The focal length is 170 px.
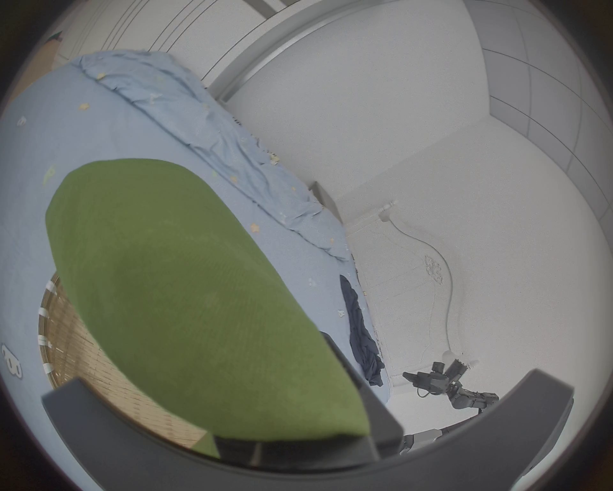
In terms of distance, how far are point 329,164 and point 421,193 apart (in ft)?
3.09

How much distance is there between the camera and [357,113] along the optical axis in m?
1.20

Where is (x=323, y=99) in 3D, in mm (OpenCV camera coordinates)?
(140, -1204, 1089)

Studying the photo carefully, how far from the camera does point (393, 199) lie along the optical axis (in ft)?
4.80

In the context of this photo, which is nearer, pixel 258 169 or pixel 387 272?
pixel 258 169

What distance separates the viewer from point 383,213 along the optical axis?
143.6cm

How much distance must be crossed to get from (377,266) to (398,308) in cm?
36.3

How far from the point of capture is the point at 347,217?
5.726 ft

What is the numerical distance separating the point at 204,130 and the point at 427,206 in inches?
62.42

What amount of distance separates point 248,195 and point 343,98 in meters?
1.31

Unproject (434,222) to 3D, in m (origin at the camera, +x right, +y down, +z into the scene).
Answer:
(1.031, -0.185, 1.124)

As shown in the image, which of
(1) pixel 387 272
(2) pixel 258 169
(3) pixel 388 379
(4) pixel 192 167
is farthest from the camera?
(1) pixel 387 272

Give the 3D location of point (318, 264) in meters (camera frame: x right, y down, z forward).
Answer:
(0.054, 0.085, 0.767)

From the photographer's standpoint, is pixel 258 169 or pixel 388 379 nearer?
pixel 258 169

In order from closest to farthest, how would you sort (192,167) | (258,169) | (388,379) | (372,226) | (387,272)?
1. (192,167)
2. (258,169)
3. (388,379)
4. (387,272)
5. (372,226)

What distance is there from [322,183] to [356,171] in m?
0.40

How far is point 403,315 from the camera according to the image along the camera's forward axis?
1.00m

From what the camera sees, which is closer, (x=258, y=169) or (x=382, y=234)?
(x=258, y=169)

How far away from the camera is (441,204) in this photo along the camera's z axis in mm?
1146

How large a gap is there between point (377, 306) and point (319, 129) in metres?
1.56

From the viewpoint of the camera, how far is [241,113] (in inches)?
42.46

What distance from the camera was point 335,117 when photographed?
4.003 ft

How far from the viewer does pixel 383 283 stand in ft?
3.89
